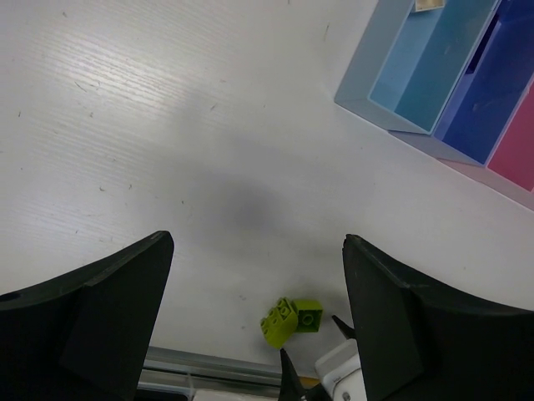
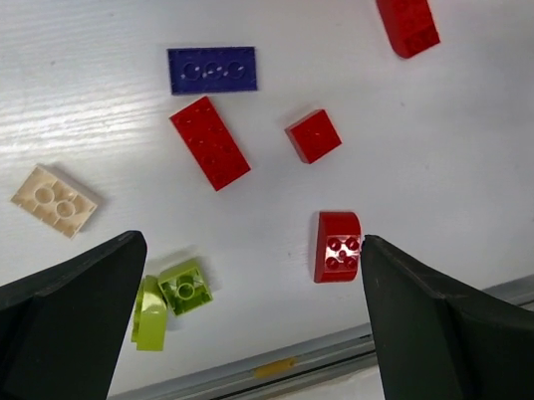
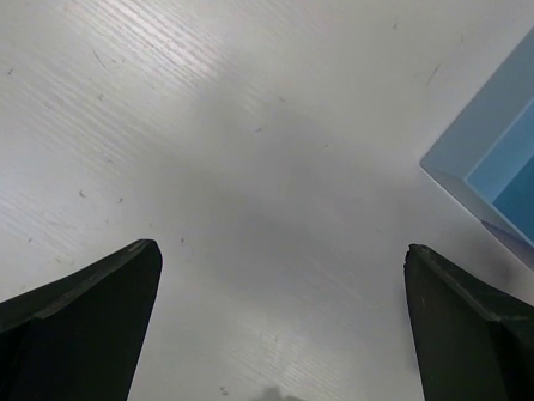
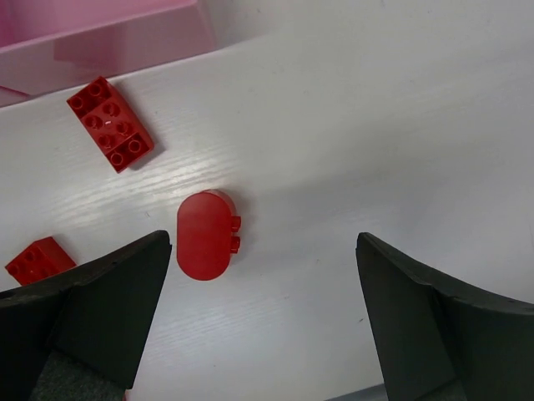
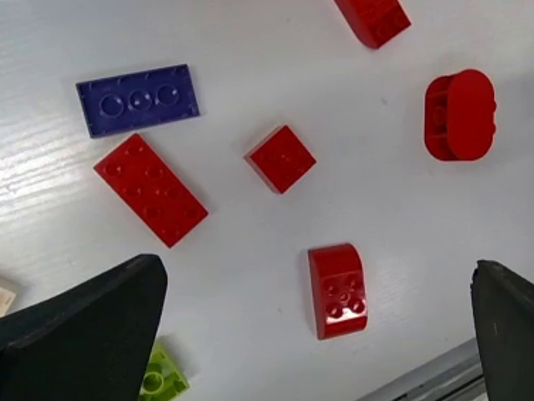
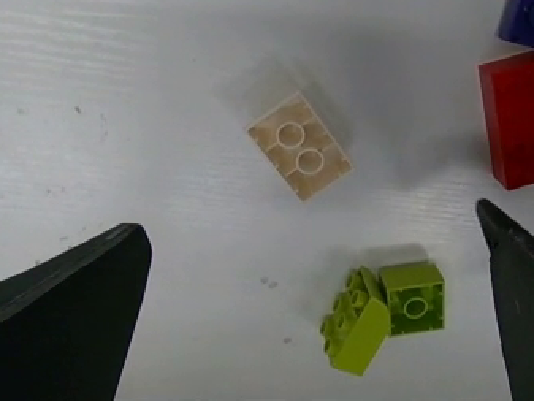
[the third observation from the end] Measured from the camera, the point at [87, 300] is 86mm away.
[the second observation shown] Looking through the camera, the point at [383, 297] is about 118mm away.
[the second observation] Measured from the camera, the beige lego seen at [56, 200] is 264mm away.
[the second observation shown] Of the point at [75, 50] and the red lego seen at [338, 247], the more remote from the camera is the red lego seen at [338, 247].
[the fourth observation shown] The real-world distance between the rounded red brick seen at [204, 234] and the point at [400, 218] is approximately 152mm.
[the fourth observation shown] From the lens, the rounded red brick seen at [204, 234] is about 225mm away.
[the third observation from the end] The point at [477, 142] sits 255mm from the camera.
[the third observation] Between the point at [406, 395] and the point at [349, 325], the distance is 90mm.
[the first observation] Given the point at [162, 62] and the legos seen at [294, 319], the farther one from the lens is the legos seen at [294, 319].
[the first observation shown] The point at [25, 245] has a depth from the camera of 308mm.
